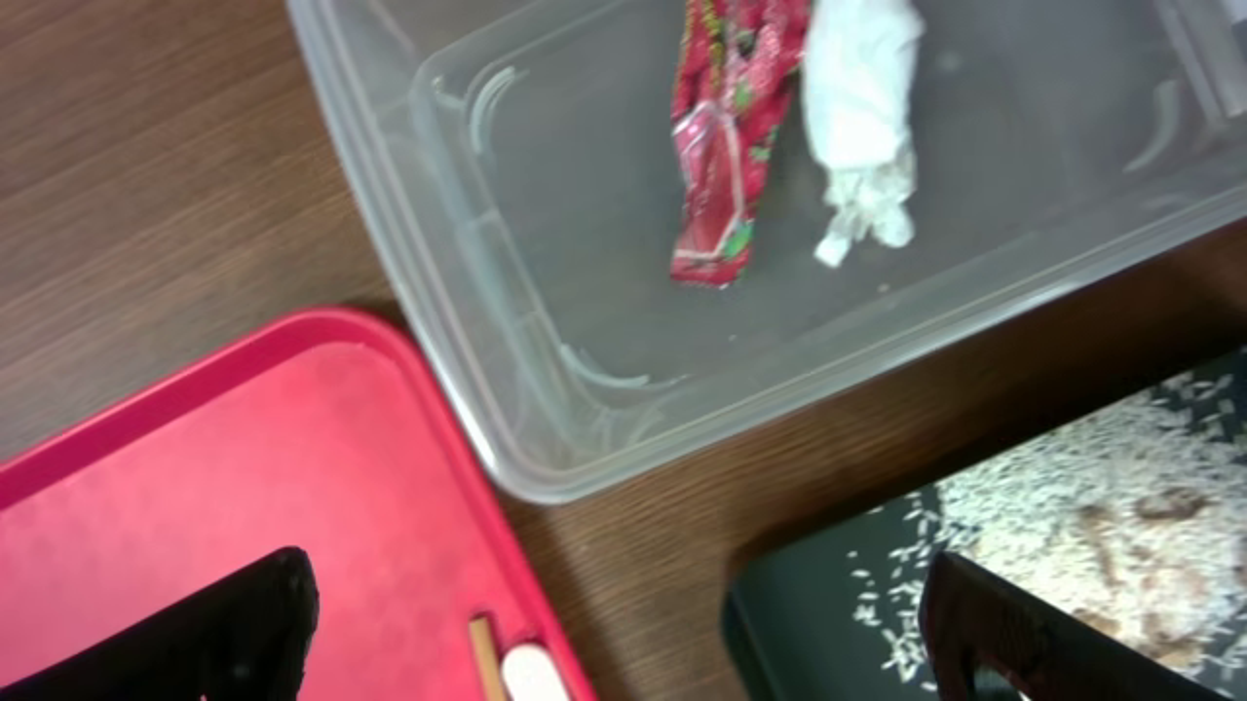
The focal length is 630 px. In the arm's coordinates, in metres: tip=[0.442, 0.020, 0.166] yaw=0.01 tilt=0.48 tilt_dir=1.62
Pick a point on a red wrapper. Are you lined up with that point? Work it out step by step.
Red wrapper: pixel (743, 41)
Going straight down, the gripper lands at: (623, 496)
Offset right in the image ~ 0.045 m
Offset up in the image ~ 0.165 m
Image right, in the arm's axes = (cos(yaw), sin(yaw)) = (cos(0.01), sin(0.01)) = (1.000, 0.010)
Image up, in the arm's axes = (-sin(yaw), cos(yaw)) = (-0.010, 1.000)
Move = offset right * image right + offset up * image up = 0.045 * (1.000, 0.010) + 0.165 * (-0.010, 1.000) = (0.043, 0.165) m
New position = tip + move = (0.442, 0.020) + (0.043, 0.165) = (0.485, 0.185) m
Length of the move = sqrt(0.043**2 + 0.165**2) = 0.171 m
Lined up (within 0.02 m)? 0.171 >= 0.02, so no
